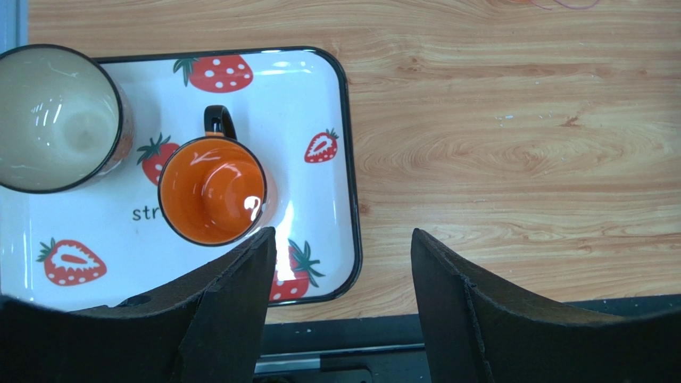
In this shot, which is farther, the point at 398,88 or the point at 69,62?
the point at 398,88

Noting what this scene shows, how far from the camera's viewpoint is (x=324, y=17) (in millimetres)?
385

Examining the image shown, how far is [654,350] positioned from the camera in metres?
0.036

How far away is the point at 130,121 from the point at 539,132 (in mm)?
431

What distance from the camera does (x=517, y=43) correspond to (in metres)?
0.398

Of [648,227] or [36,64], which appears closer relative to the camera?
[36,64]

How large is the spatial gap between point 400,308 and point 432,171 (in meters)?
0.153

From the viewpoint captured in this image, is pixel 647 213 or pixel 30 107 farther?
pixel 647 213

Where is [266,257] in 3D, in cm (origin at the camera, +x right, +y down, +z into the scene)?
(-2.9, 2.3, 12.9)

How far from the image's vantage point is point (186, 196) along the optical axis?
1.036 ft

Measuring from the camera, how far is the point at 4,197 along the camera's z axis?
348mm

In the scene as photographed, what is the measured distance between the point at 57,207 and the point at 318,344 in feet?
1.010

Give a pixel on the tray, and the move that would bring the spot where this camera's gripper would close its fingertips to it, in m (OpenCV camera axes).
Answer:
[340, 120], offset (-0.004, -0.099, 0.222)

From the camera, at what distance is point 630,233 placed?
392 millimetres

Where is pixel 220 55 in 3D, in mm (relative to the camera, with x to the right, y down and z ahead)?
(-132, -147, 362)

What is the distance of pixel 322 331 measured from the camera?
0.373m

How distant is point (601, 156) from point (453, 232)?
0.651ft

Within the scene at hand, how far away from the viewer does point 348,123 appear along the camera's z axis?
0.368 metres
